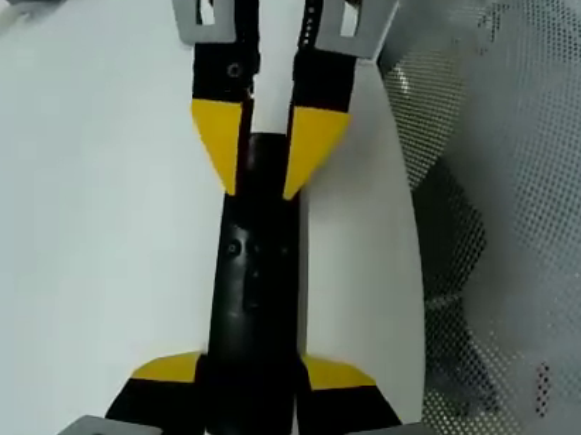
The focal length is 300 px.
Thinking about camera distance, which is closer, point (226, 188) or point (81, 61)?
point (226, 188)

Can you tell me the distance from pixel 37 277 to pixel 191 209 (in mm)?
109

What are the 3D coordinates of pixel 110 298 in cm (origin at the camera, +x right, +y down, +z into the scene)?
(-9.3, 4.4, 13.4)

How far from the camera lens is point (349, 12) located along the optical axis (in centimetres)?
25.9

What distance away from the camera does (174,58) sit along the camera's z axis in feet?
0.693

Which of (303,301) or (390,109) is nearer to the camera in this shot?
(303,301)

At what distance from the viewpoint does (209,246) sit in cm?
15.2

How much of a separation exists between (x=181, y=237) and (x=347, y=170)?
104 millimetres

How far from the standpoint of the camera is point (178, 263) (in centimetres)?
14.6

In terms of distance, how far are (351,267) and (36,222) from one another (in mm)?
198

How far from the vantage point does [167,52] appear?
0.214 m

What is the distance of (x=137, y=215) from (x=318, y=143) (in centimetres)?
10.8

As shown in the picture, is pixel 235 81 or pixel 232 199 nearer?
pixel 235 81

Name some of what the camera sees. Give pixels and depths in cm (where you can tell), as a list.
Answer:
- table (28,225): 14.1 cm
- mesh chair (553,195)
- remote (255,297): 12.2 cm

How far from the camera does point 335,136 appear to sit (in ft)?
0.393

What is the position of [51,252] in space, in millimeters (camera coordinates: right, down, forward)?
(-143, 23, 138)

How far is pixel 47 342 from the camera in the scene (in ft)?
0.381

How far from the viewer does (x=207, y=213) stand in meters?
0.159
